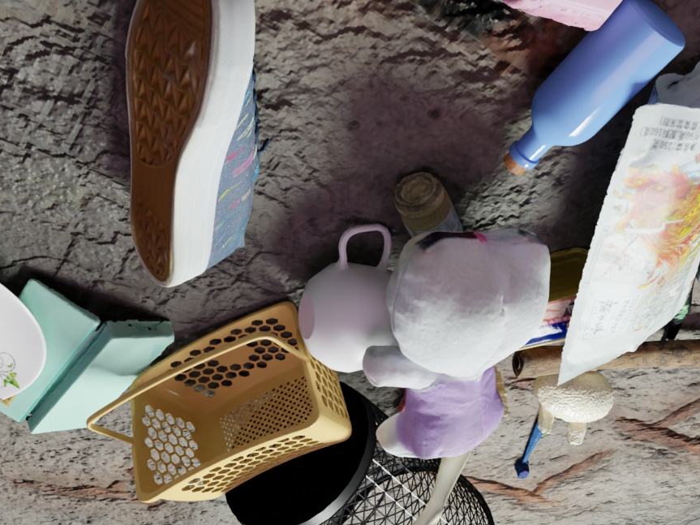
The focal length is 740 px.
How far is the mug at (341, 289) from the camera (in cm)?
60.1
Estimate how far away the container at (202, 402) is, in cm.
64.8
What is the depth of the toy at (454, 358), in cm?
56.2
